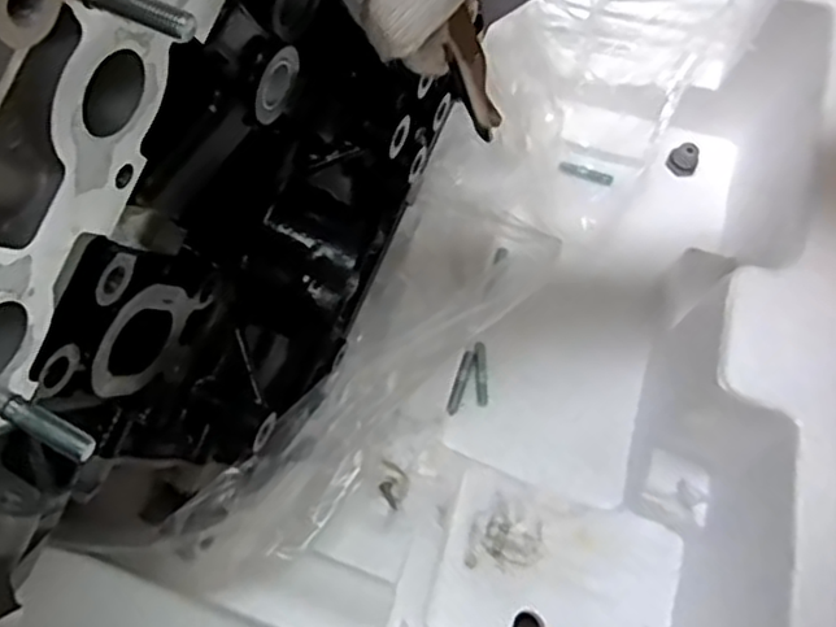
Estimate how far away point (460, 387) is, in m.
0.56
